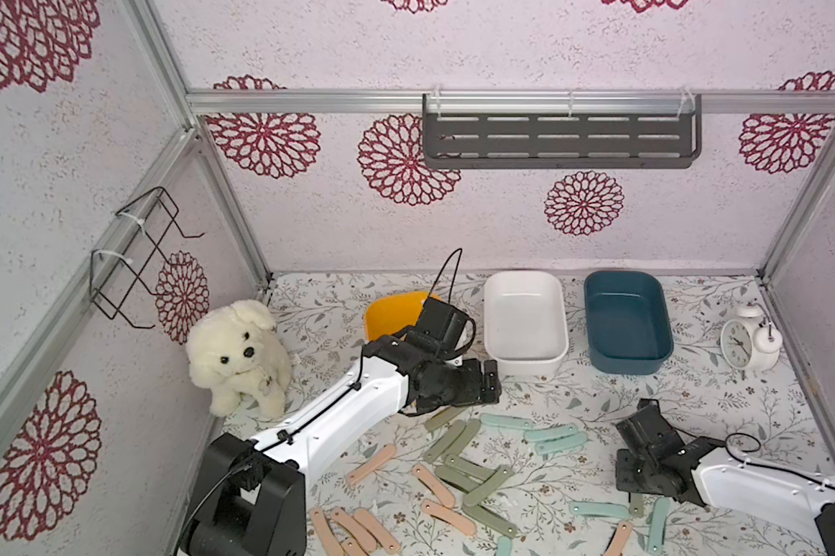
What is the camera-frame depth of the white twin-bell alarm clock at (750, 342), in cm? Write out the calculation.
Edges: (728, 319), (772, 364)
Real size ≈ 11.7 cm
Apparent size = √((772 - 728)² + (364 - 319)²) = 63 px
Focal length ≈ 530 px
Distance from the camera = focal length × real size / apparent size = 530 × 11.7 / 63 = 98.4 cm
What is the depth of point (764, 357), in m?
0.989
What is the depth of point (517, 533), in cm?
86.8
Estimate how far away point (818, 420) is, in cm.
102.3
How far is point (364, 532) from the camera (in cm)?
85.5
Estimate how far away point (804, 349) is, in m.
1.162
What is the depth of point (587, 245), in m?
1.231
